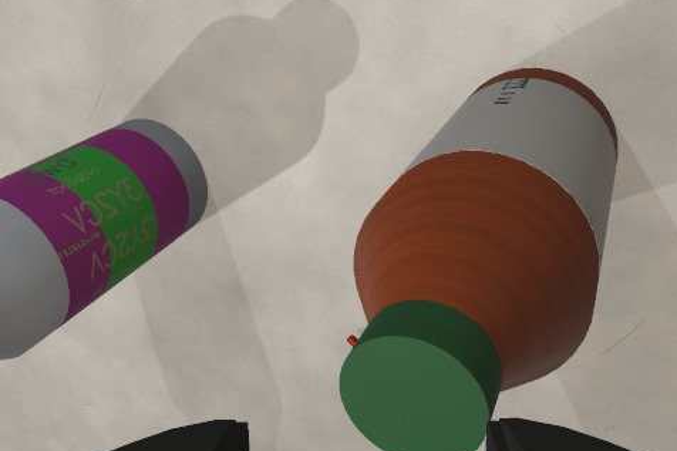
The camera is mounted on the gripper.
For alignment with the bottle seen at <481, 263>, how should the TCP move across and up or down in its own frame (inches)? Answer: 0.9 inches to the right / 0.7 inches up.
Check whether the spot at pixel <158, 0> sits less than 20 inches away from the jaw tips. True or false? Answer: True.
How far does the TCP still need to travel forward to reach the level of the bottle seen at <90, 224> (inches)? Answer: 5.7 inches.
